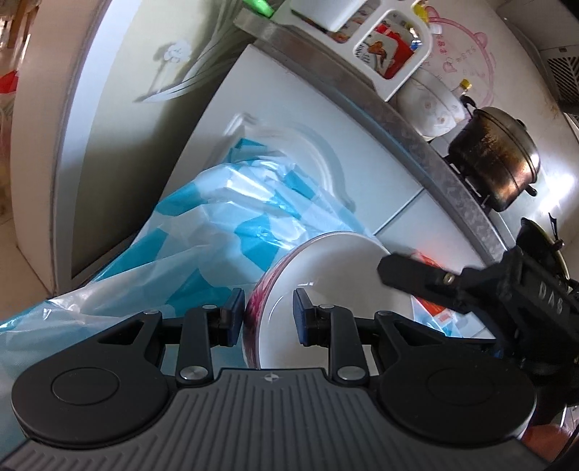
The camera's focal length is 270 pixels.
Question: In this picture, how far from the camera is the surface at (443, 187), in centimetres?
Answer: approximately 36.9 centimetres

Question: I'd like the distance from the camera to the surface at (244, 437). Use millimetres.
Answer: approximately 41 millimetres

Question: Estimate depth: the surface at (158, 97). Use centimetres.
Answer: approximately 42.8 centimetres

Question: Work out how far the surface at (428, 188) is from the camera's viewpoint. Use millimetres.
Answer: approximately 397 millimetres

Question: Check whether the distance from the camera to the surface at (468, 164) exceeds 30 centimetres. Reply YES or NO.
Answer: YES

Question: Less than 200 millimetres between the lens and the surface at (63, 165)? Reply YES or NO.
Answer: NO

